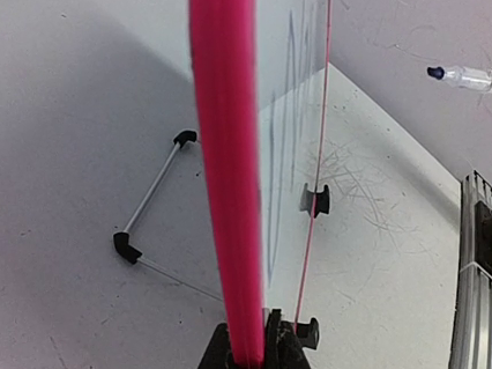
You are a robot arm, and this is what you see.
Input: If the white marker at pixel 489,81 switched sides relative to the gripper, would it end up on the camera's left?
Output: yes
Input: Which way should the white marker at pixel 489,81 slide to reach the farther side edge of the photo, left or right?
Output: left
